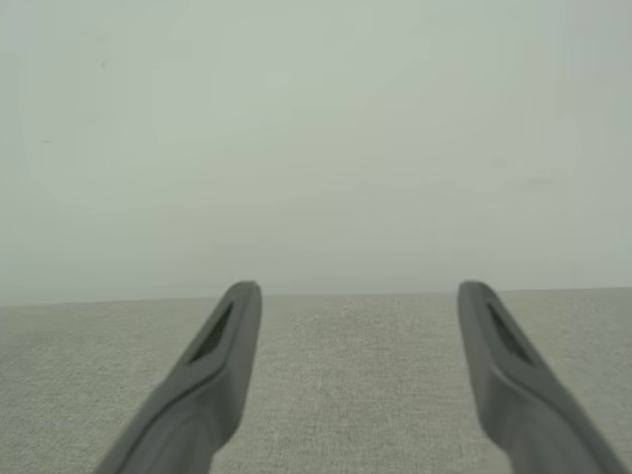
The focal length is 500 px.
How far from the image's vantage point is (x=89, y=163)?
2.338 ft

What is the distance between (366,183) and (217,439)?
587 millimetres

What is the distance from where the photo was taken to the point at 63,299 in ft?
2.602

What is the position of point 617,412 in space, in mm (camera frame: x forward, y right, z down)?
(297, 195, 113)

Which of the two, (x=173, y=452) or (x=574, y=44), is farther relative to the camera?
(x=574, y=44)

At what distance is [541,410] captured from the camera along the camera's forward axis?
0.070m

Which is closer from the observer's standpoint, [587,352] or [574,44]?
[587,352]

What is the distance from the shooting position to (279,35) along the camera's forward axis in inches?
24.29

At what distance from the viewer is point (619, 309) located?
16.83 inches

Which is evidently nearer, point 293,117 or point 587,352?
point 587,352

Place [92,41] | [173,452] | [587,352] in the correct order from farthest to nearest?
[92,41]
[587,352]
[173,452]

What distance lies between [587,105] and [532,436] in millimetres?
620

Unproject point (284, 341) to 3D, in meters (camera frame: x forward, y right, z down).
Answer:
(0.420, -0.027, 0.089)

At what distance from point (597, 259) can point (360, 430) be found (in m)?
0.489

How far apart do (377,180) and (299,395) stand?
14.56 inches

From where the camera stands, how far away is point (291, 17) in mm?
608

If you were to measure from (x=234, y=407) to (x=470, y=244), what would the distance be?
61.3 cm

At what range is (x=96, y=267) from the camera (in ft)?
2.510

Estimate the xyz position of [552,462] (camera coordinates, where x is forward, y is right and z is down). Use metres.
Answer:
(0.063, 0.032, 0.031)

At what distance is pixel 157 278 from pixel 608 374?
0.613m

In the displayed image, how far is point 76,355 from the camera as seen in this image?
0.438 metres

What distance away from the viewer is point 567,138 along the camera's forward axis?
0.594 metres

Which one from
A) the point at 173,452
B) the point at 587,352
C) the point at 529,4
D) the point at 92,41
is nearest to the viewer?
the point at 173,452
